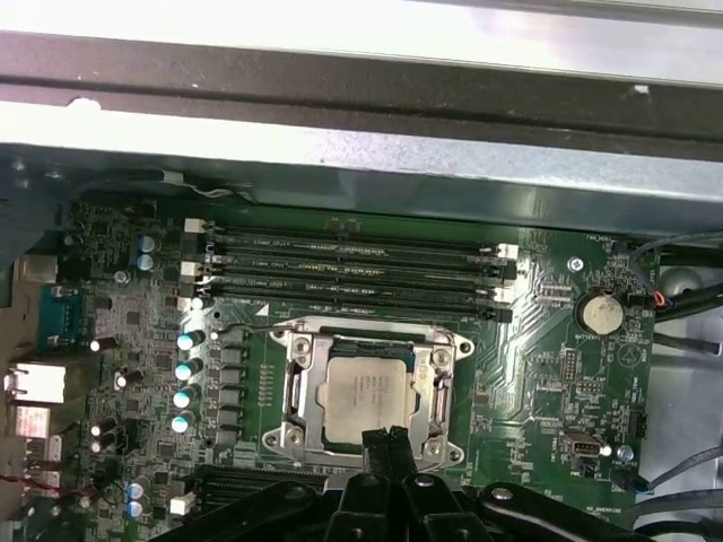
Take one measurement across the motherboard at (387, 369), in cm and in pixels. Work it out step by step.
Real span ≈ 28.3 cm
Endpoints: (94, 369), (649, 369)
Span in pixels = 649 - 94 = 555 px
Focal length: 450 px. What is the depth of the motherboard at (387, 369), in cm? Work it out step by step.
Distance from the camera = focal length * real span / span in pixels = 450 * 28.3 / 555 = 22.9 cm
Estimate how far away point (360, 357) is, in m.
0.218
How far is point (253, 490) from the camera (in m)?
0.225
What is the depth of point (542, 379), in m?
0.227
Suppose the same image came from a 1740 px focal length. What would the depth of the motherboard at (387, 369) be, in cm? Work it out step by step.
Distance from the camera = focal length * real span / span in pixels = 1740 * 28.3 / 555 = 88.7 cm
